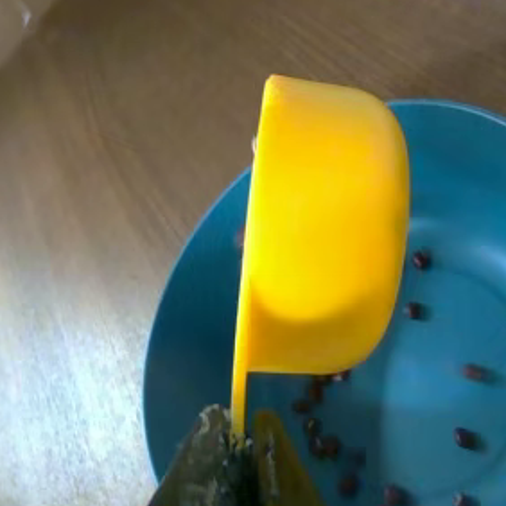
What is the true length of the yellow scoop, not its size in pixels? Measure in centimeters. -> 5.6 centimeters
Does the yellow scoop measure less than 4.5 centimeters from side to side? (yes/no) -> Yes
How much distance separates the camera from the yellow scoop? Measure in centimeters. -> 10.2 centimeters
